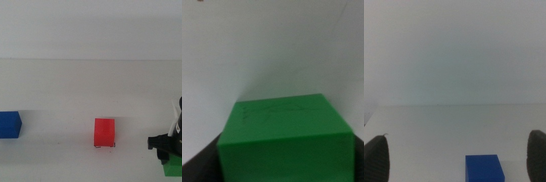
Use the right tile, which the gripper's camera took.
**Question:** does the blue cube @ (484,167) exceed 170 mm in distance from the camera
Answer in JSON.
**Answer:** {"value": true}

**Question:** How much is the distance from the point at (404,157) to the blue cube @ (484,167)? In millimetres, please. Answer in JSON.
**Answer:** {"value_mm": 174}

**Question:** Work out how far the point at (415,74) is from the camera's viewpoint. In millimetres, please. Answer in JSON.
**Answer:** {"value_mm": 621}

**Question:** I'm trying to tell which is farther from the camera, the point at (521,63) or the point at (403,138). Answer in JSON.
**Answer:** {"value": "point at (521,63)"}

